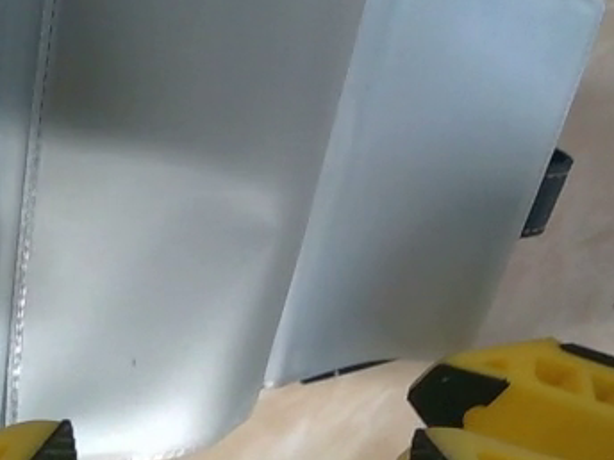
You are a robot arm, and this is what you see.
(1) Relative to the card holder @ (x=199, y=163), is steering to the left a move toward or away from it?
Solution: toward
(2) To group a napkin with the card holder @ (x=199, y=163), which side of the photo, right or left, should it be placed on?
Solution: left
